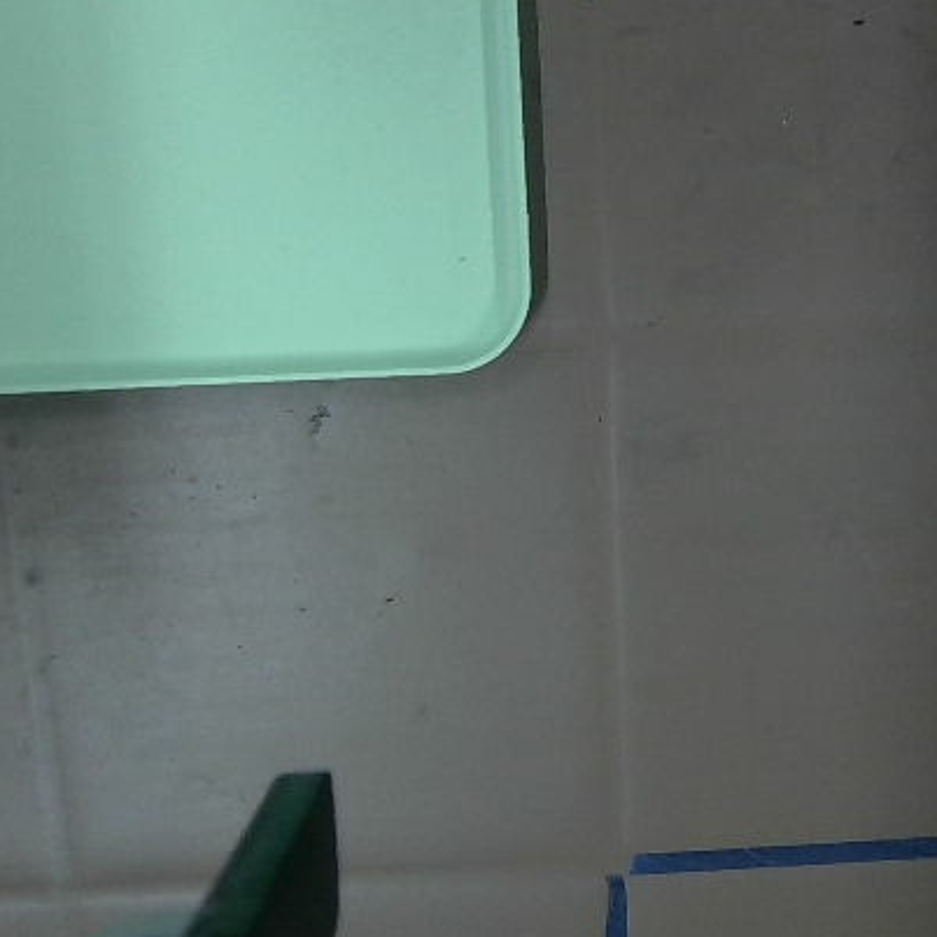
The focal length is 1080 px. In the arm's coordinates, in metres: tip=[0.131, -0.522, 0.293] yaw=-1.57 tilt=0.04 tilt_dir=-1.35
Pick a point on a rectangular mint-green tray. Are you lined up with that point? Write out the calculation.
Rectangular mint-green tray: pixel (157, 103)
Spot straight below the gripper: (589, 477)
Error right in the image ≈ -0.165 m
Error up in the image ≈ 0.154 m
Image right, in the arm's axes = (cos(yaw), sin(yaw)) = (cos(-1.57), sin(-1.57)) = (0.001, -1.000)
Image up, in the arm's axes = (-sin(yaw), cos(yaw)) = (1.000, 0.001)
Move = error right × image right + error up × image up = -0.165 × (0.001, -1.000) + 0.154 × (1.000, 0.001) = (0.154, 0.165) m
Goal = tip + move = (0.131, -0.522) + (0.154, 0.165) = (0.285, -0.357) m
Length of the move = √(0.154² + 0.165²) = 0.226 m
Lined up (within 0.02 m)? 0.226 ≥ 0.02, so no
